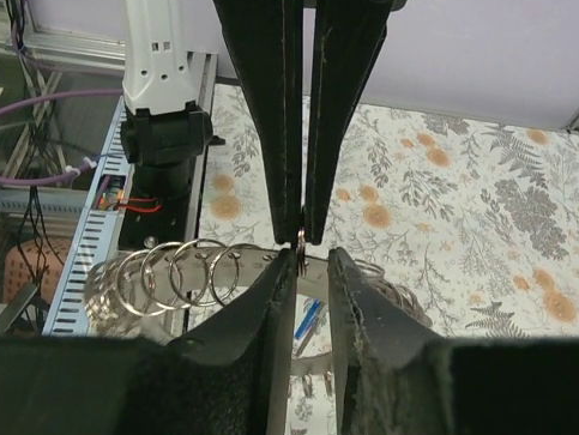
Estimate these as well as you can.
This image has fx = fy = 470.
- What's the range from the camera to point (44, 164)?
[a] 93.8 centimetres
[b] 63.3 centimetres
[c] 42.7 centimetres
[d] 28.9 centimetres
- b
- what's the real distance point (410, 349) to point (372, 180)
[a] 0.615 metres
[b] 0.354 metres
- a
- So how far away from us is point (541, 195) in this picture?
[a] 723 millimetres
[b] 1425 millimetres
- a
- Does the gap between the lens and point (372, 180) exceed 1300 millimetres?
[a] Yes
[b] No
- b
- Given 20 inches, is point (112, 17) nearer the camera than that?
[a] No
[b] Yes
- a
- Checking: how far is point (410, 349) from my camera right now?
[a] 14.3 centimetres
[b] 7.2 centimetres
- b
